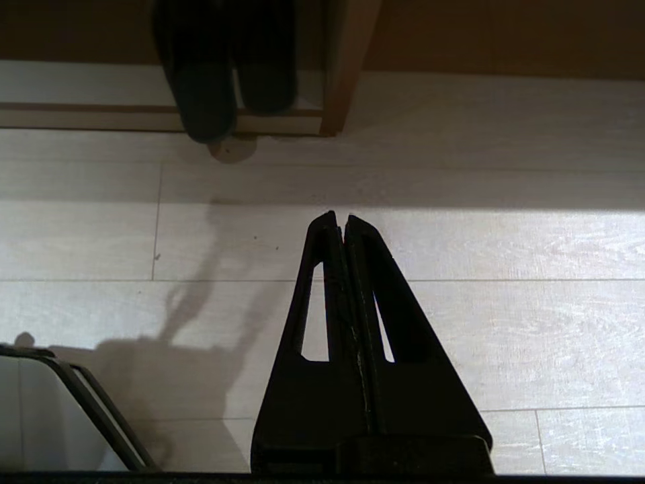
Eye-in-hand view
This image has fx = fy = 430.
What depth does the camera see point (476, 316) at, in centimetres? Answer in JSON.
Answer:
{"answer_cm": 68.3}
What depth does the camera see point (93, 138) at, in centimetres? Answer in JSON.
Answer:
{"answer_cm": 69.3}
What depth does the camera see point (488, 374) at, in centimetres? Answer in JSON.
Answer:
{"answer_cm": 66.1}
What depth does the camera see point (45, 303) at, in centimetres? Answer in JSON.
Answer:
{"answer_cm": 61.4}
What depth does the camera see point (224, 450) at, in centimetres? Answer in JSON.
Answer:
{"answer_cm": 58.9}
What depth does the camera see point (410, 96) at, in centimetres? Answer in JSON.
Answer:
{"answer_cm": 78.5}
